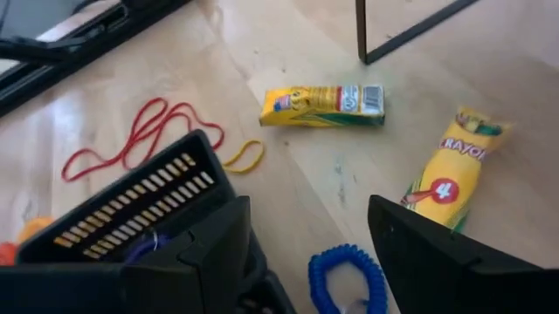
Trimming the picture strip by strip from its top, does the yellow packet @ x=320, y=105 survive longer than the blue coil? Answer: no
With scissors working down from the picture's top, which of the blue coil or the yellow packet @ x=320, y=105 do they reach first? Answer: the yellow packet
